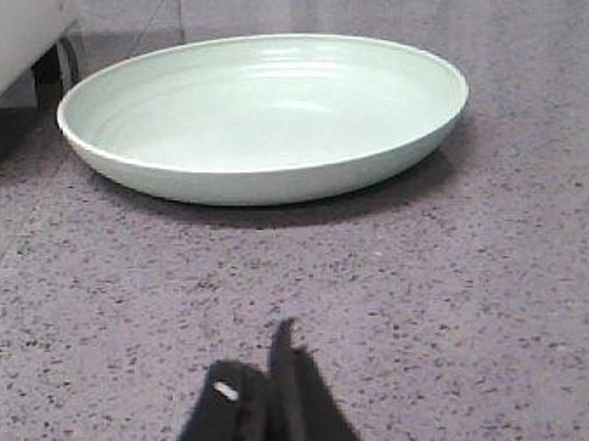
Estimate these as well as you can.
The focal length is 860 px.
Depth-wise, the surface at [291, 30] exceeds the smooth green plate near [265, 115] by one hundred sixty-nine millimetres.
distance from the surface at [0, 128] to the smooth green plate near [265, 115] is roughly one hundred forty-seven millimetres
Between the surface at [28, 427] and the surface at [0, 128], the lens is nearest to the surface at [28, 427].
